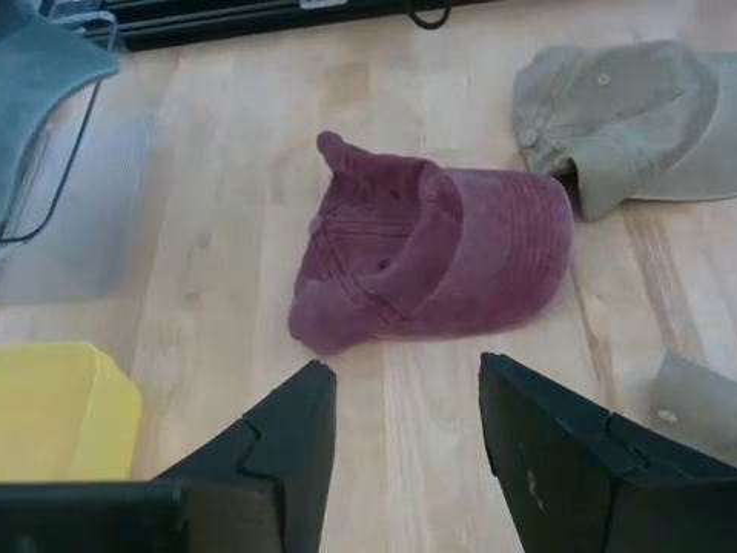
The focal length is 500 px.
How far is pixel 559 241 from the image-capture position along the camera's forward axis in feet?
1.088

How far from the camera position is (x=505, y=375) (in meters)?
0.092

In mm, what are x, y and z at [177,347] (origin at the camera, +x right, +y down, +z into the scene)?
(-145, 54, 372)

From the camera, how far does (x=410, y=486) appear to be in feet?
1.006

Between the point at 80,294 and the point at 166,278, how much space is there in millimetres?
76

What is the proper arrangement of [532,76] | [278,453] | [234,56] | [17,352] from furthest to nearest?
[234,56], [532,76], [17,352], [278,453]

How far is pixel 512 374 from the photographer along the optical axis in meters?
0.093

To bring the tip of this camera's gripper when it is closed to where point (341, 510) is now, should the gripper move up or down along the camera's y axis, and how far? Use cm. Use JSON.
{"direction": "down", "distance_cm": 12.4}

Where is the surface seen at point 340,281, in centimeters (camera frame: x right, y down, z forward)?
(-1.8, 0.4, 32.0)

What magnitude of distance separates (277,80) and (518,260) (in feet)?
1.045

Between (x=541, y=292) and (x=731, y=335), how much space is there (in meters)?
0.125

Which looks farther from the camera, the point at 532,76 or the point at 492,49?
the point at 492,49

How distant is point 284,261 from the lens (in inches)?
15.63

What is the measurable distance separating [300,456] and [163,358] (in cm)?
33.6

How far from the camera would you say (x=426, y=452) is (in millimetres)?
315

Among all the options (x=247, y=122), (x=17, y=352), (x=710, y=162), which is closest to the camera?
(x=17, y=352)

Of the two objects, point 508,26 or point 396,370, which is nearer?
point 396,370

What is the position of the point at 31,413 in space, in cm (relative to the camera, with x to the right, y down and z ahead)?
(-24.9, 10.2, 35.7)

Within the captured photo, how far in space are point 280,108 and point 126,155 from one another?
0.156m

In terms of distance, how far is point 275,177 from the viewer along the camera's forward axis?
440mm

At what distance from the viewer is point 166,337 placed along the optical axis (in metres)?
0.378

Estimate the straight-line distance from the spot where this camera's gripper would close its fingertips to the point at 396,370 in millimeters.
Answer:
238

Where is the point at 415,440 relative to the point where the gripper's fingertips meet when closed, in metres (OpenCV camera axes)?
(0.022, 0.085, 0.210)

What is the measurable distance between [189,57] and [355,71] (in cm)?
19.1

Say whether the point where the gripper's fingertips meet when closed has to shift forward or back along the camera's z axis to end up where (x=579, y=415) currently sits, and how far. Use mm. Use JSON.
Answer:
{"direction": "back", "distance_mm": 35}

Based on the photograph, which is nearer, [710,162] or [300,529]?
[300,529]

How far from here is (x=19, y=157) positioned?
288 millimetres
